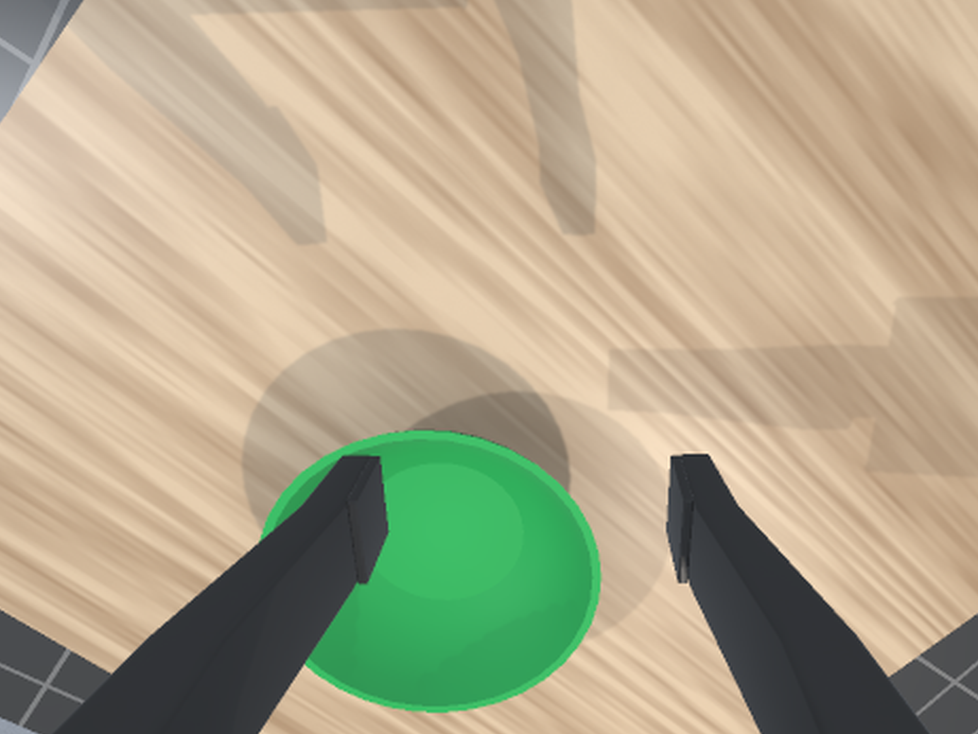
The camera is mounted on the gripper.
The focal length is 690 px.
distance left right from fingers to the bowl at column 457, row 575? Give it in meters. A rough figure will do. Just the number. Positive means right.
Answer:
-0.03
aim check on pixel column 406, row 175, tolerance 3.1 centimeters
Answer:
No
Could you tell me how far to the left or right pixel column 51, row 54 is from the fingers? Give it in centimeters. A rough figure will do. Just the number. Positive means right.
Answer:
-14
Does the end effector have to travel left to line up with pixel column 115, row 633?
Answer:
Yes
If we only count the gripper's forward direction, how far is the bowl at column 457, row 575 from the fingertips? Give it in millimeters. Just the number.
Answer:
74
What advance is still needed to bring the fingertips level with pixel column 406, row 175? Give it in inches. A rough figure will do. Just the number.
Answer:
3
